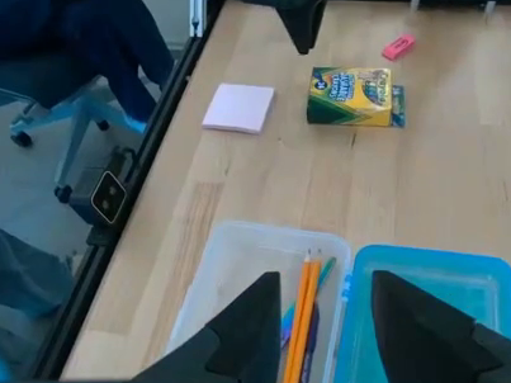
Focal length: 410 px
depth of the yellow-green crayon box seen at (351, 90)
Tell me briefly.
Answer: Approximately 499 mm.
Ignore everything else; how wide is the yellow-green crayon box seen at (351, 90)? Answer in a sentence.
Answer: I'd estimate 97 mm.
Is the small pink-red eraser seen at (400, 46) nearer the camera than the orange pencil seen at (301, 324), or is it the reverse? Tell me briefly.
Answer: The orange pencil, by the look of it.
